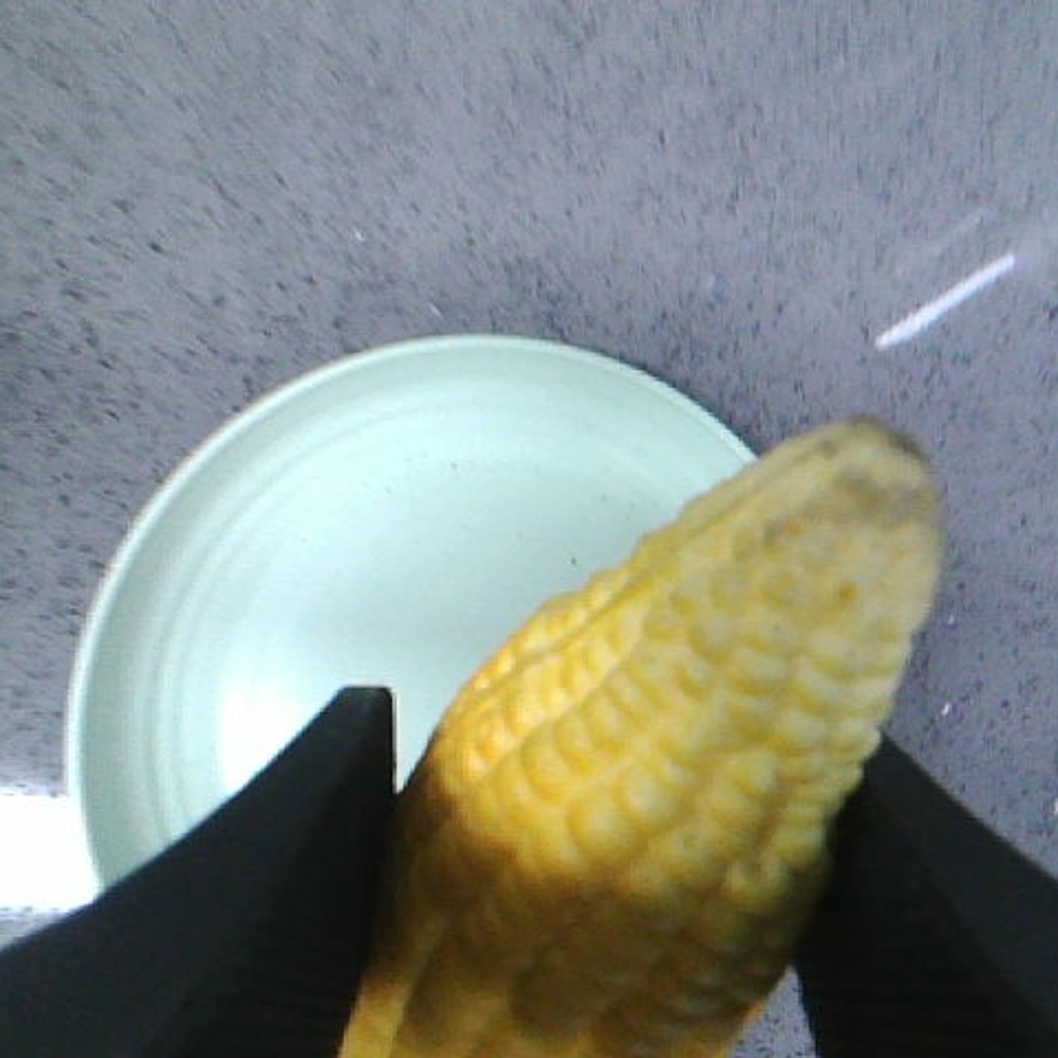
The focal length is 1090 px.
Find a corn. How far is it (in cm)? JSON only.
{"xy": [622, 799], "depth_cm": 9.3}
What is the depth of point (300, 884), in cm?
8.3
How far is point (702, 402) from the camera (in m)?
0.319
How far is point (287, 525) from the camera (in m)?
0.283
